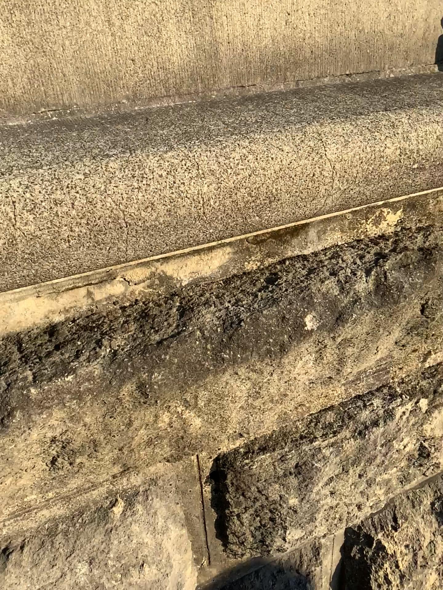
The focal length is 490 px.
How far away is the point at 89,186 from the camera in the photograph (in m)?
0.59

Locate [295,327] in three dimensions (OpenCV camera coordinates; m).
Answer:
(0.12, 0.06, 0.79)

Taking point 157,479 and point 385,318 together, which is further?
point 157,479

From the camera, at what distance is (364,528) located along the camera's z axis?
1440 millimetres

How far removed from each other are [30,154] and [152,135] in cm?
16

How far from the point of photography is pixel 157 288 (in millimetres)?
825

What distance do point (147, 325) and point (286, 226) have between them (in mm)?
310

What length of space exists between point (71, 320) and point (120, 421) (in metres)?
0.17

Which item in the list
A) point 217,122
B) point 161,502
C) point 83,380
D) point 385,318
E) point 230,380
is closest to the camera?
point 83,380

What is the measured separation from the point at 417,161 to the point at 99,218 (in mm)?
514

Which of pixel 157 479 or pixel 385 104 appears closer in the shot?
pixel 385 104

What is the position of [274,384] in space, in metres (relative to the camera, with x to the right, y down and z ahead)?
(0.10, 0.17, 0.87)

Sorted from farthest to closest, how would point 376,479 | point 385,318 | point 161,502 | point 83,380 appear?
point 376,479
point 161,502
point 385,318
point 83,380

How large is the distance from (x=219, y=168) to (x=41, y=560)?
0.78 meters

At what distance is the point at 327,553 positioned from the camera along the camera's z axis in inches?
55.3

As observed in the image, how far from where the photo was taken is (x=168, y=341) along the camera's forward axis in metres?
0.73

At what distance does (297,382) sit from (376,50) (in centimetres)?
67

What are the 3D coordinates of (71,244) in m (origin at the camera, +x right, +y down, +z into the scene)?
(-0.18, -0.05, 0.60)

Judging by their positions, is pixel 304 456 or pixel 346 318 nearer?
pixel 346 318

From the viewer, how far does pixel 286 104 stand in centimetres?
83

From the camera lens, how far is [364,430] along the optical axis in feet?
3.73

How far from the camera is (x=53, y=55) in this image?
2.38ft

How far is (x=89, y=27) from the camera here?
0.73 meters
